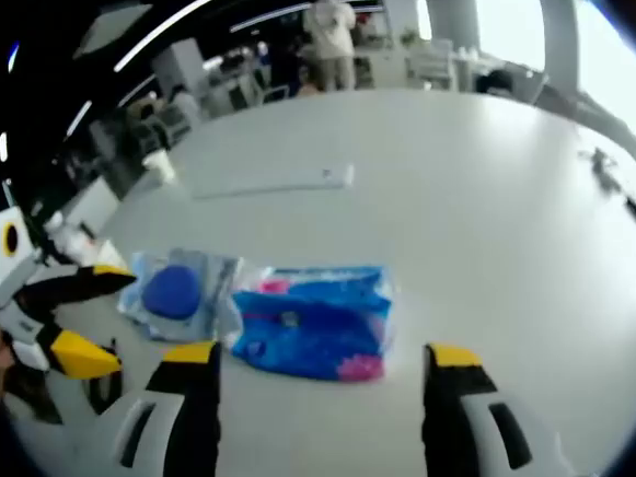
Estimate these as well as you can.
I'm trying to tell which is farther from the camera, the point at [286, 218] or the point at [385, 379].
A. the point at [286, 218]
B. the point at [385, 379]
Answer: A.
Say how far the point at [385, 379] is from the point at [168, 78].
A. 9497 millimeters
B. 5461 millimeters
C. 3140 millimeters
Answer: B.
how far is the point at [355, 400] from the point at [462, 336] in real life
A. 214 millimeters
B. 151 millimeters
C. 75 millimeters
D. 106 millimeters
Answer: D.
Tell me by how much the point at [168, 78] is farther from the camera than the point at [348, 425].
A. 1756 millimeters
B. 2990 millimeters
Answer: B.
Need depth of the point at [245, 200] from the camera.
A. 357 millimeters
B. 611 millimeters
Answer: A.
